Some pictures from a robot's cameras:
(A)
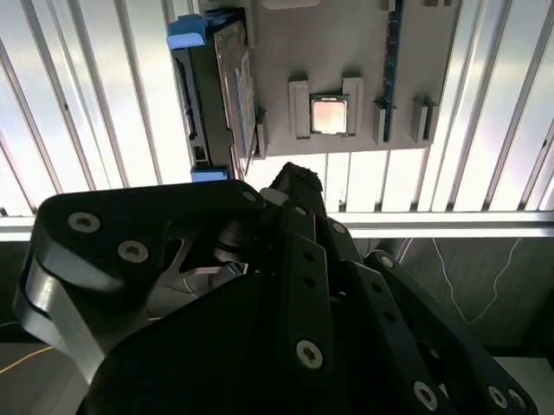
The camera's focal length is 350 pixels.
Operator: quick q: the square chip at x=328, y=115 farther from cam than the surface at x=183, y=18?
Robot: yes
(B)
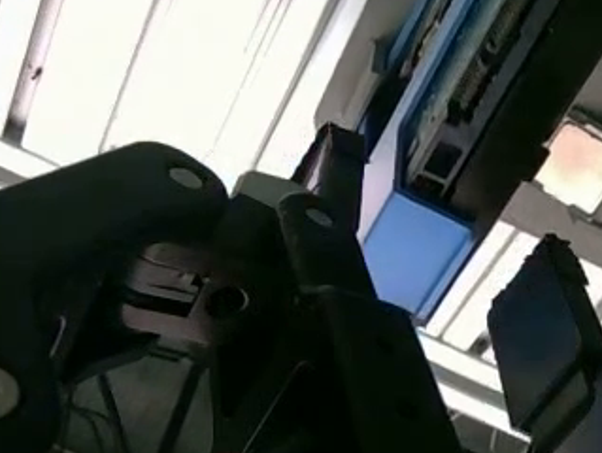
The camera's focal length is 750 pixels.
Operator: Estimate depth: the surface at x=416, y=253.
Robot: Its depth is about 6.6 in.
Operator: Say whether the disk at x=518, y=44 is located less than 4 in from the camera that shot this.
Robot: no
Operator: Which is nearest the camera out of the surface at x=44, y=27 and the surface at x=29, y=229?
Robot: The surface at x=29, y=229 sits closer.
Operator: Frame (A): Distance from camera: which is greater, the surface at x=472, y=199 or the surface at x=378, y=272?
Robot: That would be the surface at x=472, y=199.
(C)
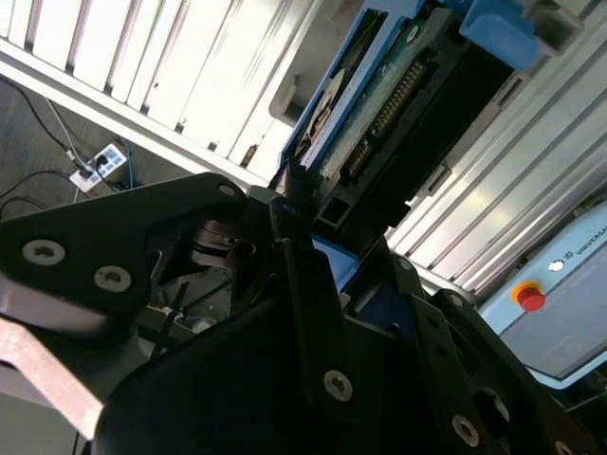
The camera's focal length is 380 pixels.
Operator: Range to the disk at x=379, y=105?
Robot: Estimated at 4.4 in.
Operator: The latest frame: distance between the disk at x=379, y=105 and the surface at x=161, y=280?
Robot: 3.1 in or so.
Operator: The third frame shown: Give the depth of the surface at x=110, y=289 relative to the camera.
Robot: It's 2.6 in away.
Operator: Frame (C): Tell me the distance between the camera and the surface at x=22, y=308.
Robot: It's 2.4 in away.
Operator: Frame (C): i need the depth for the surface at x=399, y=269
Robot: Maybe 4.8 in.
